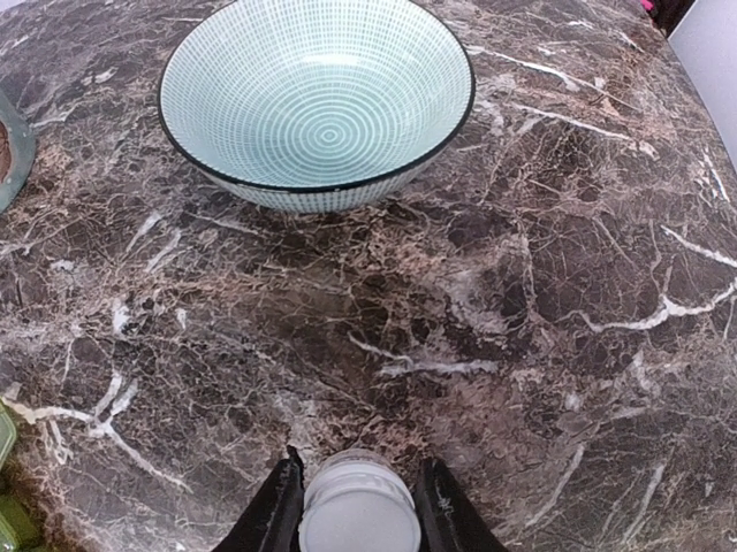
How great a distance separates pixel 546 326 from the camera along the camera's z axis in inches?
6.13

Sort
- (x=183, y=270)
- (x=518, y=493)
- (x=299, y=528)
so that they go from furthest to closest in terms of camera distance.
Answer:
(x=183, y=270)
(x=518, y=493)
(x=299, y=528)

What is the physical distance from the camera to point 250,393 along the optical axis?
143mm

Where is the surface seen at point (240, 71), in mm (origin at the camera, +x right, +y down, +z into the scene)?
(-49, -85, 144)

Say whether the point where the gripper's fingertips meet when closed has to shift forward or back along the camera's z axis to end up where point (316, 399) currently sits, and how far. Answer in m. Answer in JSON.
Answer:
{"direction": "forward", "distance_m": 0.050}

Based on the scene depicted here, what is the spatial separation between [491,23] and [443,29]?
12.8cm

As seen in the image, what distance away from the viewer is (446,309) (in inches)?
6.15

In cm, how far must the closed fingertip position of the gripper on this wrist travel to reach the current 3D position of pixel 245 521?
3.7

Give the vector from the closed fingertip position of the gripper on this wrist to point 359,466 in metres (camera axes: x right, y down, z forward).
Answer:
(0.000, -0.001, 0.004)

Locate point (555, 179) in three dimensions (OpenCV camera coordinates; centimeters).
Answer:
(10.1, -4.9, 18.0)

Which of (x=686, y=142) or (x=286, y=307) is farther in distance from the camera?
(x=686, y=142)

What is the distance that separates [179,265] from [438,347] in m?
0.113

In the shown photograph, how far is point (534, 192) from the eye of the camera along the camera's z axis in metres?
0.176

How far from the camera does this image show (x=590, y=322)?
0.514 feet

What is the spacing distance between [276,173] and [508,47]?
0.580 feet

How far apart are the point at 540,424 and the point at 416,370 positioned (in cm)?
5.8

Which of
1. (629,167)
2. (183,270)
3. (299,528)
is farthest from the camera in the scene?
(629,167)

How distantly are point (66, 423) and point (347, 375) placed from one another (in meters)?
0.128

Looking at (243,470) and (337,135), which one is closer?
(243,470)

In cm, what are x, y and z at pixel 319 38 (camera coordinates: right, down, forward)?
(-1.6, -10.3, 14.9)

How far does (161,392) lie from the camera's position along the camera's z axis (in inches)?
5.55

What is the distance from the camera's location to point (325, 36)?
0.148m

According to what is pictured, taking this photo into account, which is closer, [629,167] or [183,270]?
[183,270]

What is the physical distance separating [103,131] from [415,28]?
0.173 m

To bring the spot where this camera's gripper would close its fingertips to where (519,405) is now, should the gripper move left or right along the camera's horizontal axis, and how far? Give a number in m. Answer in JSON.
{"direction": "right", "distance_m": 0.065}

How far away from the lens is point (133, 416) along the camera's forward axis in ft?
0.449

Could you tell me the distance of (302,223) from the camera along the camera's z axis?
166mm
